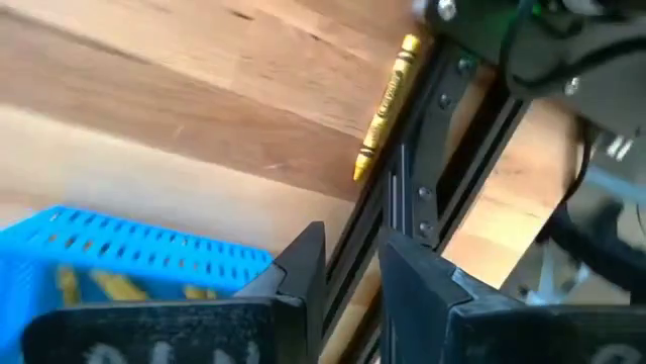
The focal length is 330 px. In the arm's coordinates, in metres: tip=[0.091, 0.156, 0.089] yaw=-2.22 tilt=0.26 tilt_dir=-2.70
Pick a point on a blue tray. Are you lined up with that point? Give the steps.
Blue tray: at (120, 248)
Spot straight below the gripper: (306, 135)
Offset right in the picture ≈ -0.103 m
Offset up in the picture ≈ -0.039 m
Picture right, in the arm's axes = (cos(yaw), sin(yaw)) = (cos(-2.22), sin(-2.22)) = (-0.605, -0.797)
Picture up, in the arm's axes = (-sin(yaw), cos(yaw)) = (0.797, -0.605)
Move = offset right * picture right + offset up * picture up = -0.103 * (-0.605, -0.797) + (-0.039) * (0.797, -0.605) = (0.031, 0.106) m
New position = tip + move = (0.091, 0.156) + (0.031, 0.106) = (0.122, 0.262) m
Distance to move = sqrt(0.031^2 + 0.106^2) = 0.110 m
Lined up (within 0.02 m)? 0.110 >= 0.02, so no
